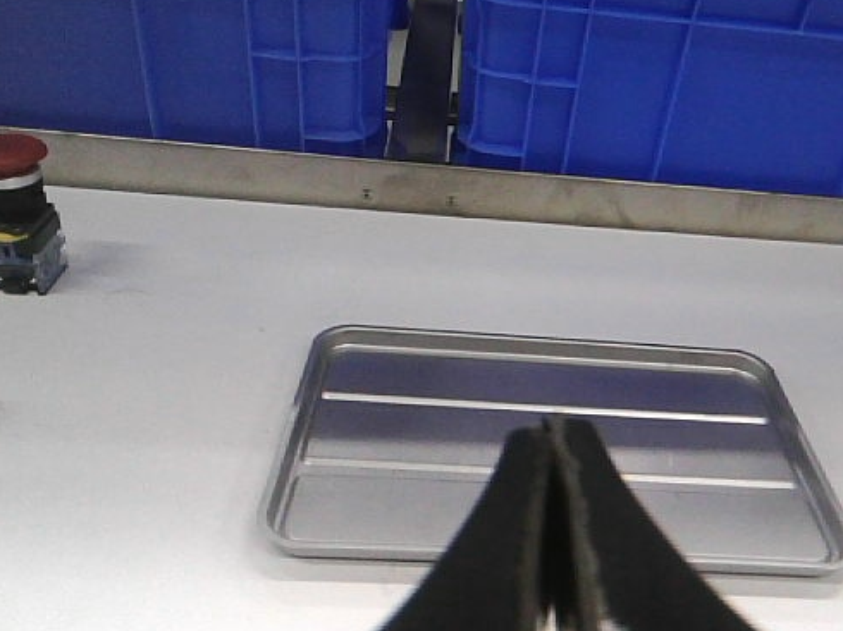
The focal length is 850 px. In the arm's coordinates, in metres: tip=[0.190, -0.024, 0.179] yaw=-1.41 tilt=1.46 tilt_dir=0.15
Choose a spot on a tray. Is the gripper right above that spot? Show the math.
Tray: at (456, 428)
Where the gripper would land: below the picture
Offset right in the picture ≈ -0.029 m
Offset up in the picture ≈ 0.221 m
Picture right, in the arm's axes = (cos(yaw), sin(yaw)) = (cos(-1.41), sin(-1.41)) = (0.160, -0.987)
Picture up, in the arm's axes = (-sin(yaw), cos(yaw)) = (0.987, 0.160)
Move = offset right × picture right + offset up × picture up = -0.029 × (0.160, -0.987) + 0.221 × (0.987, 0.160) = (0.213, 0.064) m
Target = tip + move = (0.190, -0.024) + (0.213, 0.064) = (0.403, 0.040) m
Distance to move = √(0.213² + 0.064²) = 0.222 m
Lined up (within 0.02 m)? 0.222 ≥ 0.02, so no
